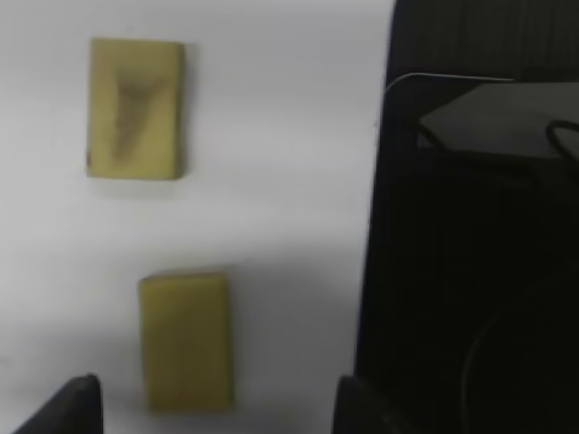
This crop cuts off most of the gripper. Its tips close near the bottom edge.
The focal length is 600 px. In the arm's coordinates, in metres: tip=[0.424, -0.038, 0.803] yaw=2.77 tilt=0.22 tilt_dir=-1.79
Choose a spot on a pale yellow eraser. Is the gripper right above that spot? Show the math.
Pale yellow eraser: pixel (136, 75)
Spot straight below the gripper: (216, 369)
Gap right in the image ≈ -0.020 m
Gap up in the image ≈ 0.071 m
Image right, in the arm's axes = (cos(yaw), sin(yaw)) = (cos(2.77), sin(2.77)) = (-0.932, 0.363)
Image up, in the arm's axes = (-sin(yaw), cos(yaw)) = (-0.363, -0.932)
Move = gap right · image right + gap up · image up = -0.020 · (-0.932, 0.363) + 0.071 · (-0.363, -0.932) = (-0.007, -0.073) m
New position = tip + move = (0.424, -0.038) + (-0.007, -0.073) = (0.417, -0.111) m
Distance to move = √((-0.007)² + (-0.073)²) = 0.073 m
Lined up (within 0.02 m)? 0.073 ≥ 0.02, so no
